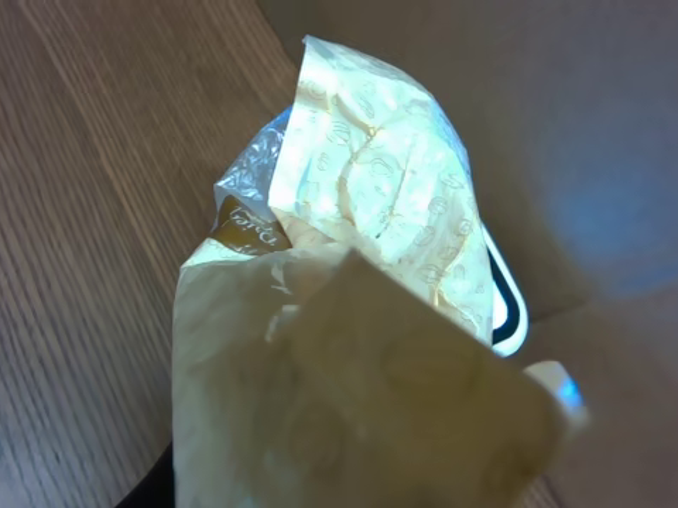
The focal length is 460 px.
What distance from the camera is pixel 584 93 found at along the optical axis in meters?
0.215

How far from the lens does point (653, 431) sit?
0.233 m

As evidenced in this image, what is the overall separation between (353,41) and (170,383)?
0.852 feet

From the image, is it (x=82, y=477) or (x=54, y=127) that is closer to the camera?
(x=82, y=477)

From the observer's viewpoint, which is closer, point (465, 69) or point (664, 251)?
point (664, 251)

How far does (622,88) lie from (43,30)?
1.058ft

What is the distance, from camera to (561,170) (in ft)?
0.768

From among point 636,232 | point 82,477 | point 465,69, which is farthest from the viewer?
point 465,69

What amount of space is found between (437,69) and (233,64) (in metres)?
0.143

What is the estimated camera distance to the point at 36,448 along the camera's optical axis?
191 millimetres

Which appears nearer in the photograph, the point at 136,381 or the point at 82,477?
the point at 82,477

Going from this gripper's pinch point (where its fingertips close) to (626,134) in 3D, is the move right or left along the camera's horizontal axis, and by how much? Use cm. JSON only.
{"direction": "right", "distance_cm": 13.1}

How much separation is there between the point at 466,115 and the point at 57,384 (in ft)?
0.843

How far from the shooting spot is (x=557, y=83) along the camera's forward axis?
0.736 feet

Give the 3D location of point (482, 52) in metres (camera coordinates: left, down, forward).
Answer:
(-0.077, -0.109, 0.251)

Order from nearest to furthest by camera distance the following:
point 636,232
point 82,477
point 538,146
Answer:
point 82,477
point 636,232
point 538,146

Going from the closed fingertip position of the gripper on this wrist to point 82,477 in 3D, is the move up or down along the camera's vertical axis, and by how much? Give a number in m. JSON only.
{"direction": "down", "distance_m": 0.064}

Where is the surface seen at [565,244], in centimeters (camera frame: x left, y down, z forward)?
(-11.6, -0.5, 24.3)

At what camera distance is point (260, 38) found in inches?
13.50

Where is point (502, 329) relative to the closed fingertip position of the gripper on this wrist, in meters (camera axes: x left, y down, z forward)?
(-0.081, 0.000, 0.121)

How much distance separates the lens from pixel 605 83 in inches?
8.16

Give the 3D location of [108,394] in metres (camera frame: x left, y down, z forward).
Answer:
(0.109, 0.067, 0.210)

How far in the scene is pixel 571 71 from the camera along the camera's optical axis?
21.7cm

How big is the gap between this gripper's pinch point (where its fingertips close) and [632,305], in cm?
19.4

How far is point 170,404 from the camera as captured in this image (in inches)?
8.61

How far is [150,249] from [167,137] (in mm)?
77

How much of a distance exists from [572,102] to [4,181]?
0.287m
